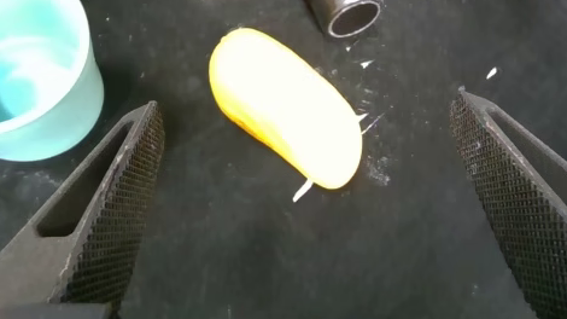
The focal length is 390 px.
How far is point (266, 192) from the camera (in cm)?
26.2
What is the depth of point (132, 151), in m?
0.093
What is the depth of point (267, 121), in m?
0.235
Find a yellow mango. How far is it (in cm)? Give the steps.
Position in the image: (275, 96)
Edge pixels: (215, 50), (358, 158)
Span in pixels = √((358 − 215)² + (158 − 50)²) = 179 px
Real span ≈ 11.4 cm
Distance from the camera = focal length × real span / span in pixels = 390 × 11.4 / 179 = 24.8 cm
